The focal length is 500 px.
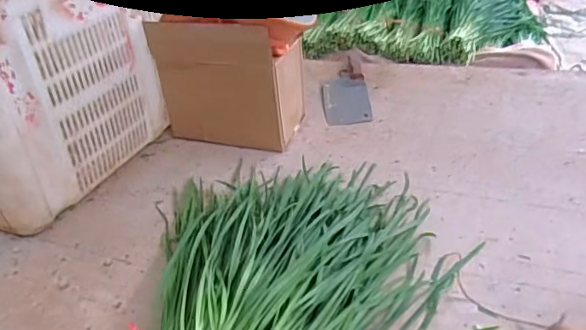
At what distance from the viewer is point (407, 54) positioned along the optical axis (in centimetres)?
150.7

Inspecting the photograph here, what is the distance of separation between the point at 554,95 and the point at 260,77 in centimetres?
53.6

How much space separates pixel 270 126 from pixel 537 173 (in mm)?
413

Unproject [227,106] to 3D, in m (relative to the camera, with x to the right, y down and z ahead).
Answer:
(-0.110, -0.098, 0.840)

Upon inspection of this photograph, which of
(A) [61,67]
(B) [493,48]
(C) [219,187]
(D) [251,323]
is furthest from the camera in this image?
(B) [493,48]

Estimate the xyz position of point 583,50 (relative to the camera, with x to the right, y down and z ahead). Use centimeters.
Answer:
(108.4, -42.6, 187.3)

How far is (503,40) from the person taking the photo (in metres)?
1.543

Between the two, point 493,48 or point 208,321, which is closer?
point 208,321

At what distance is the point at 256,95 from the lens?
0.806m

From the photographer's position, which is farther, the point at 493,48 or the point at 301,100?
the point at 493,48

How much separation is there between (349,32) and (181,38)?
0.863 meters

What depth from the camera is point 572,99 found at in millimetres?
882

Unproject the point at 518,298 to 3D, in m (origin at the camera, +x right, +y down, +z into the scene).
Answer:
(0.249, 0.148, 0.554)

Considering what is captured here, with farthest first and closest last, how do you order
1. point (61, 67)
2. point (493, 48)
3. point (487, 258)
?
point (493, 48) > point (61, 67) > point (487, 258)

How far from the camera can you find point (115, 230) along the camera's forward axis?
0.724 metres

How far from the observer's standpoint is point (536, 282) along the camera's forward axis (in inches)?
22.45

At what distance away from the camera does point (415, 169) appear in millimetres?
774

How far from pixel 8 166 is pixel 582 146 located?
0.824 meters

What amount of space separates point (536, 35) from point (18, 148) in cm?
153.7

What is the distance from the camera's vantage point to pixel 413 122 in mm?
894

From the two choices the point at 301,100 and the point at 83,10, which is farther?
the point at 301,100

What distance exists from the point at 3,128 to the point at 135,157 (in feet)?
0.911

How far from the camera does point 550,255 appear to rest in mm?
606
